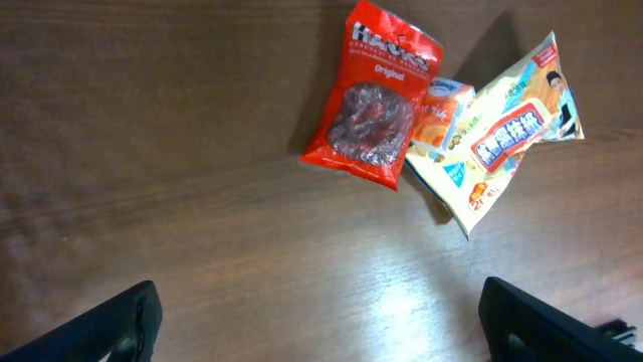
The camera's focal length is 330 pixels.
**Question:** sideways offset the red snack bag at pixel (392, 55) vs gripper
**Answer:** right 2.7 inches

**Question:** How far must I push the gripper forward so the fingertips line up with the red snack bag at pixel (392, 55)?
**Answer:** about 10.4 inches

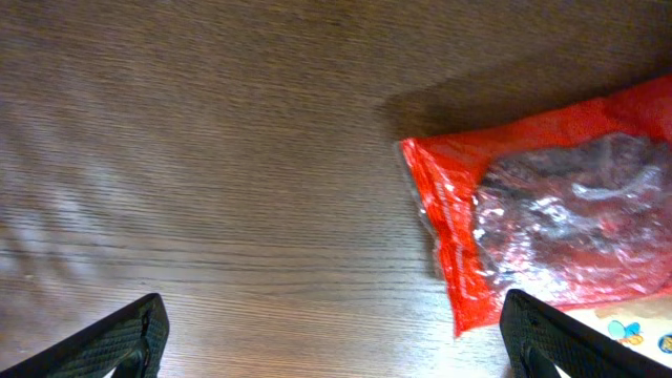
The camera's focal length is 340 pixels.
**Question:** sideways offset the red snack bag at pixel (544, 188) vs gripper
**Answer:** right 3.3 inches

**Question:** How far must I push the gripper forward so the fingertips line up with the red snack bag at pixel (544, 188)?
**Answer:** about 2.0 inches

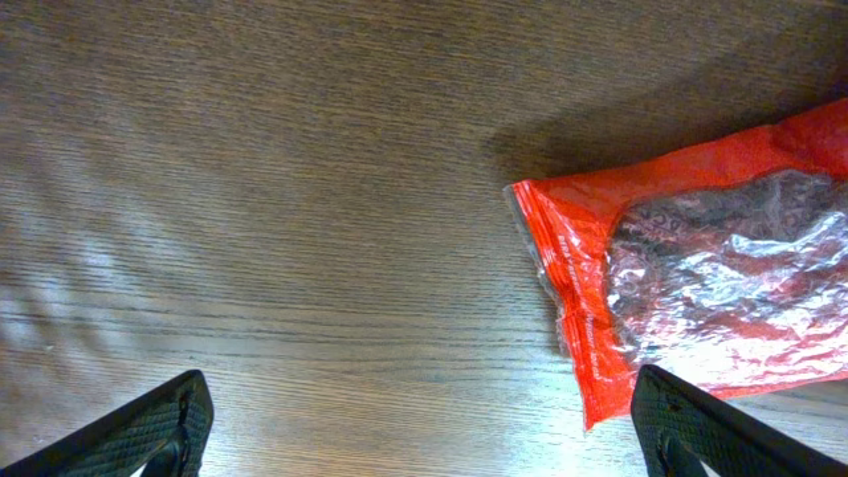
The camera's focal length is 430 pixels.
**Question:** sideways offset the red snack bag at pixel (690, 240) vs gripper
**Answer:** right 3.2 inches

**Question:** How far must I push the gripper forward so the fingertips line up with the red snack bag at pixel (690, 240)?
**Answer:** about 1.7 inches

